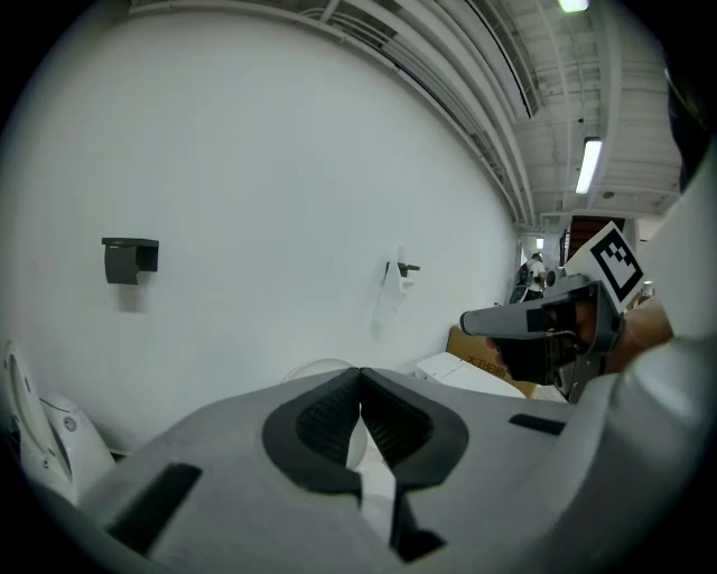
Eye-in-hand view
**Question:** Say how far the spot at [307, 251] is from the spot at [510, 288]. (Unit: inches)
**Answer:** Approximately 167.6 inches

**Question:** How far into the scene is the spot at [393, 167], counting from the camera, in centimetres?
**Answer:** Approximately 83.5 centimetres

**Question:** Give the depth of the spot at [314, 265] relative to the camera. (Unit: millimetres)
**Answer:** Approximately 670 millimetres

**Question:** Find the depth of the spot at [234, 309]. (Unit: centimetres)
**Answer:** Approximately 52.1 centimetres

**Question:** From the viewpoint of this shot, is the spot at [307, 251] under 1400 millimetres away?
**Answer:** Yes

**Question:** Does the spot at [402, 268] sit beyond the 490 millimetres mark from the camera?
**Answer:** Yes

